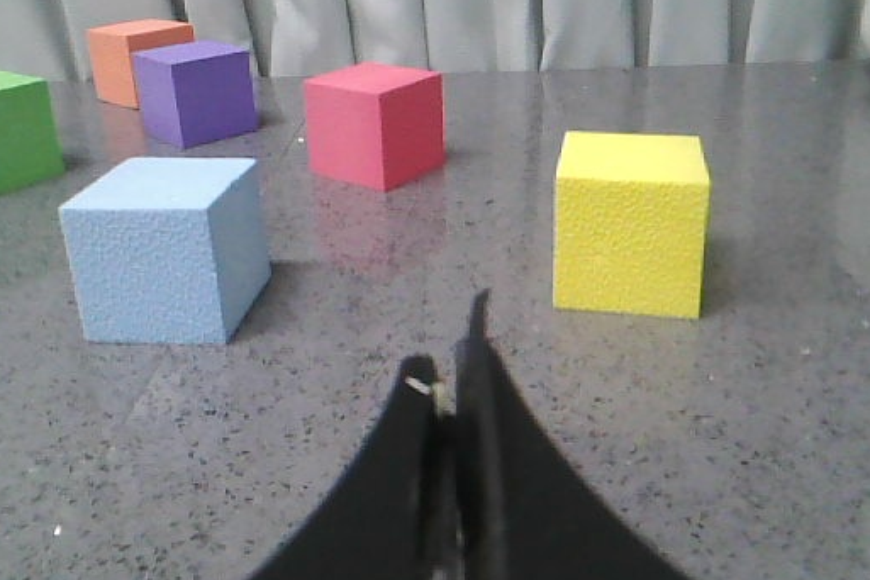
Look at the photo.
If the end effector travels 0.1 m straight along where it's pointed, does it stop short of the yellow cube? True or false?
True.
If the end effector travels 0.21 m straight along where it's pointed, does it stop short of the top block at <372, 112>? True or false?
True.
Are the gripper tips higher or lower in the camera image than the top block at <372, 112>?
Lower.
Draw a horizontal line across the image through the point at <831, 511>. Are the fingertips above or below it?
Above.
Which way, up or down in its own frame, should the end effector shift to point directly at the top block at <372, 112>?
Down.
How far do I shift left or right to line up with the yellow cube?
0.073 m to the right.
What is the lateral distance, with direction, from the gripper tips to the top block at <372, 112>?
0.043 m to the left.
